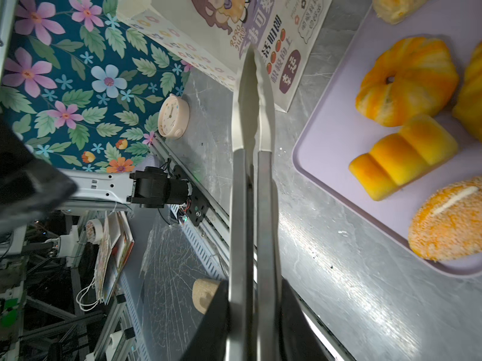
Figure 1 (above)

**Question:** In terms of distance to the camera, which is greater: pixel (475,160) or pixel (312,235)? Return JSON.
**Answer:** {"result": "pixel (312,235)"}

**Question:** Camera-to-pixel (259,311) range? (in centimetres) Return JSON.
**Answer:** {"result_cm": 7.7}

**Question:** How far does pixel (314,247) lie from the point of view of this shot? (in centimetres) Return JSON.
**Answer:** {"result_cm": 32.7}

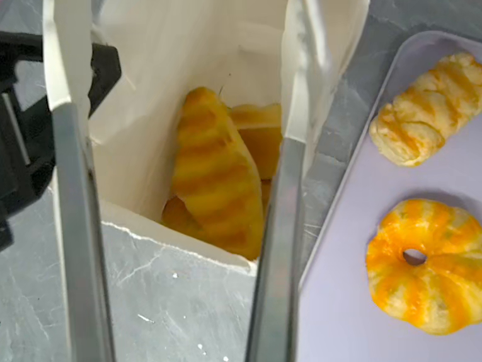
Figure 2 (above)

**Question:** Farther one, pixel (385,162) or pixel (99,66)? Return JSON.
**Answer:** {"result": "pixel (385,162)"}

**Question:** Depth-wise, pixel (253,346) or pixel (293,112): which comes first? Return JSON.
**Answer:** {"result": "pixel (253,346)"}

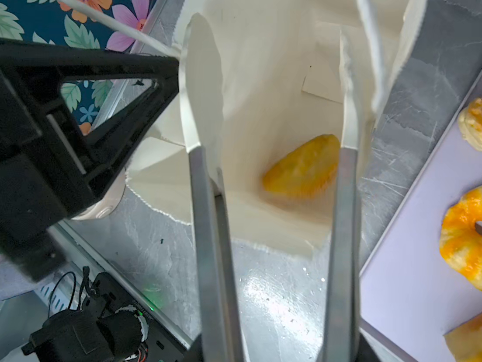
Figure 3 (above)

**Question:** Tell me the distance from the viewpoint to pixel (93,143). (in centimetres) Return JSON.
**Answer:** {"result_cm": 15.8}

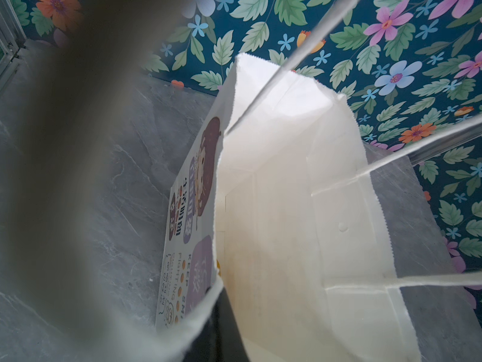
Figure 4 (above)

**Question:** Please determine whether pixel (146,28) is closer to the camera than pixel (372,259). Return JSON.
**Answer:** {"result": false}

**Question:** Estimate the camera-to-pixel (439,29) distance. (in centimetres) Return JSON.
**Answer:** {"result_cm": 45.3}

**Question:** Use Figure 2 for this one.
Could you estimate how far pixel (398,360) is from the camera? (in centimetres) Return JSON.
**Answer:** {"result_cm": 41.1}

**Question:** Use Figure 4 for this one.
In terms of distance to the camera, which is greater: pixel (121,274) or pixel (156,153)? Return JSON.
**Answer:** {"result": "pixel (156,153)"}

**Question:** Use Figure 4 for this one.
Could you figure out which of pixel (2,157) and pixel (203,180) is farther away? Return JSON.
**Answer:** {"result": "pixel (2,157)"}

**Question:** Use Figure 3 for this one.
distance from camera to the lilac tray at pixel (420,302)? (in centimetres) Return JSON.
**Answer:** {"result_cm": 33.0}

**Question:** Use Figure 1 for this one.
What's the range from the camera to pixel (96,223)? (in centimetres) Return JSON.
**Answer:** {"result_cm": 90.0}

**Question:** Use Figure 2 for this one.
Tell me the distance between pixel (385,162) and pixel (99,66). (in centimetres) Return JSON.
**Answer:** {"result_cm": 33.6}

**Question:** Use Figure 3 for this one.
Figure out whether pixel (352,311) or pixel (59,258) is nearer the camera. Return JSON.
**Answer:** {"result": "pixel (352,311)"}

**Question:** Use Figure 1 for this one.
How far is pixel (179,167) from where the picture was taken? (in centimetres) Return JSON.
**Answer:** {"result_cm": 61.9}

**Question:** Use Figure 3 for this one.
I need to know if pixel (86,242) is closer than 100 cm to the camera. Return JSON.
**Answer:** {"result": true}

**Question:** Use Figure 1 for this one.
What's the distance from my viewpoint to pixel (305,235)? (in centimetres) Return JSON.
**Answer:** {"result_cm": 33.9}

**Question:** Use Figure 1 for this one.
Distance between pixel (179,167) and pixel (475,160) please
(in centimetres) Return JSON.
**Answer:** {"result_cm": 60.3}

